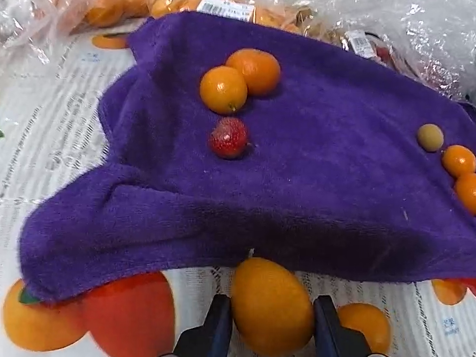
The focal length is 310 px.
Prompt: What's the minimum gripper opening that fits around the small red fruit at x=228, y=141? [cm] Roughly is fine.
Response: 2 centimeters

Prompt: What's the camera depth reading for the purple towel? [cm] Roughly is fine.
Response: 19 centimeters

